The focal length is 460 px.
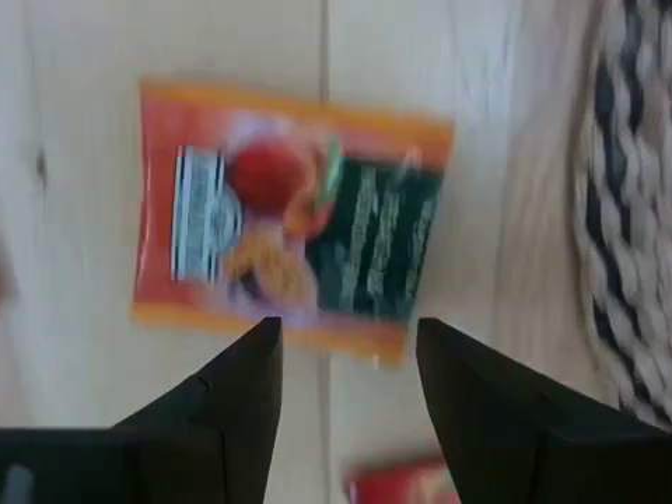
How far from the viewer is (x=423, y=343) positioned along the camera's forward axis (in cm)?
10.3

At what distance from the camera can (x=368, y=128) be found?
107 mm

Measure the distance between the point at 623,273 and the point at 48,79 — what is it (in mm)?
149

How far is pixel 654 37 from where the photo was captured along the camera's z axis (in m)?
0.101

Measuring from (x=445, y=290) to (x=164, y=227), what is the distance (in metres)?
0.074

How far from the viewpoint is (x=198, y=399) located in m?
0.065

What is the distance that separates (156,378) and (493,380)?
9.5 centimetres

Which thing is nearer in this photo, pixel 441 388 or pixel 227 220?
pixel 441 388

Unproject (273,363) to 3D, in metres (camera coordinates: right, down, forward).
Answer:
(-0.012, 0.022, 0.089)

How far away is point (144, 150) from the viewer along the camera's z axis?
0.110 m

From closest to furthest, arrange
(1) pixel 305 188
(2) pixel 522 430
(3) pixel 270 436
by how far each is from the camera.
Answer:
1. (2) pixel 522 430
2. (3) pixel 270 436
3. (1) pixel 305 188

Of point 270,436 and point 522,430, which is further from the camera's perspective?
point 270,436

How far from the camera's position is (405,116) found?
108mm

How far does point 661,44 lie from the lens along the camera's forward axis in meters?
0.101

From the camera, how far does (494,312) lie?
121 mm

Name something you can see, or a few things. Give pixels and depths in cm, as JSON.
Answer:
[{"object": "woven mat", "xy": [669, 210], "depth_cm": 10.9}, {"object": "orange tea sachet", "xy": [291, 221], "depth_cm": 11.2}]

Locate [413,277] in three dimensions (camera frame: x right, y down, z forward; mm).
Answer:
(19, 7, 116)

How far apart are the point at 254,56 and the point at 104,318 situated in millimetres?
81
